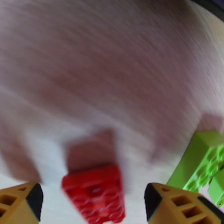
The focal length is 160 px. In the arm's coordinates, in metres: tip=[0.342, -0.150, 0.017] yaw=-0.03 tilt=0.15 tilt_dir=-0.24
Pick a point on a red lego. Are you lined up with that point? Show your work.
Red lego: at (93, 192)
Where the gripper would land: (95, 191)
Offset right in the picture ≈ -0.003 m
Offset up in the picture ≈ 0.008 m
Picture right, in the arm's axes = (cos(yaw), sin(yaw)) = (cos(-0.03), sin(-0.03)) = (1.000, -0.030)
Picture up, in the arm's axes = (-sin(yaw), cos(yaw)) = (0.030, 1.000)
Move = offset right × picture right + offset up × picture up = -0.003 × (1.000, -0.030) + 0.008 × (0.030, 1.000) = (-0.003, 0.008) m
Target = tip + move = (0.342, -0.150) + (-0.003, 0.008) = (0.339, -0.142) m
Length of the move = √((-0.003)² + 0.008²) = 0.009 m
Lined up (within 0.02 m)? 0.009 < 0.02, so yes
